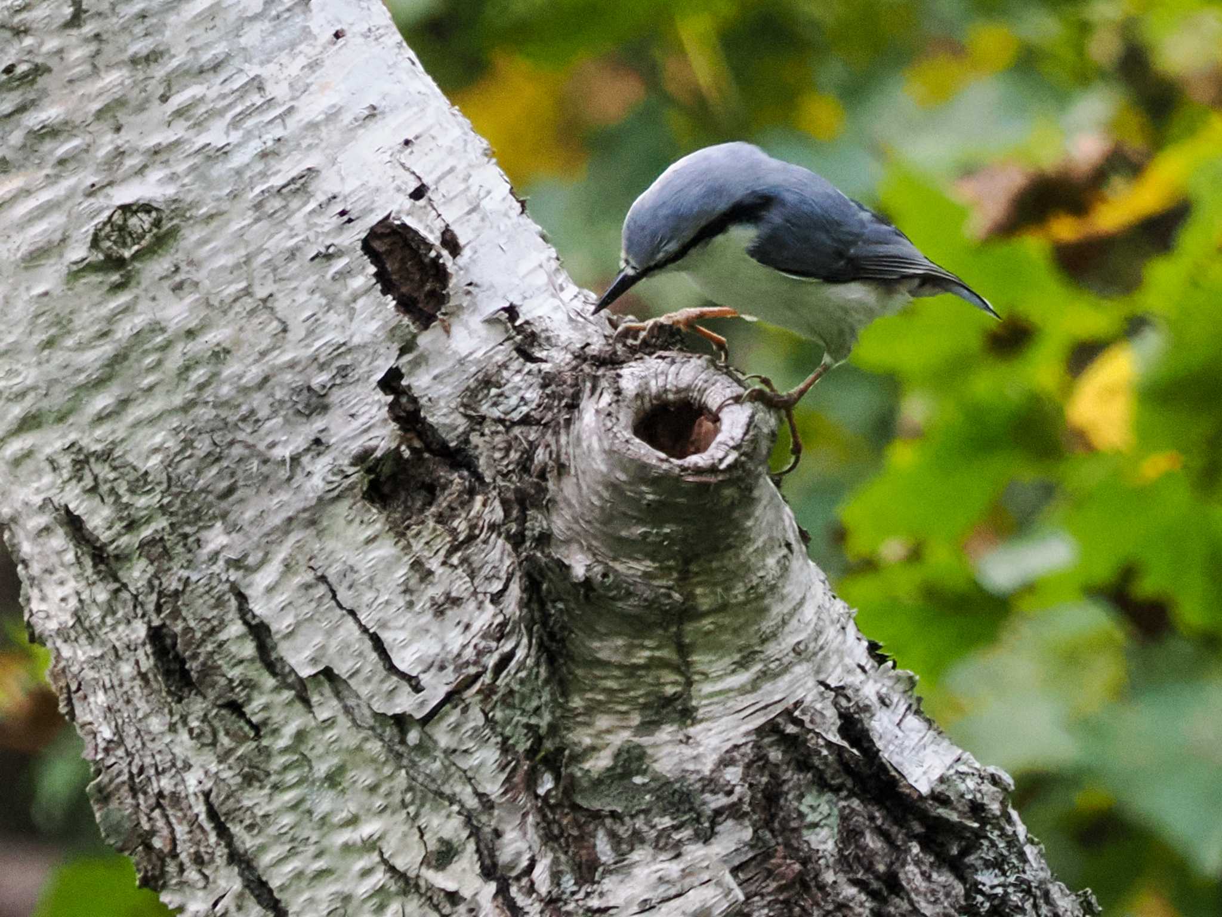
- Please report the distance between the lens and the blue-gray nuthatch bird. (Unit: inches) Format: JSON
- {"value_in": 22.5}
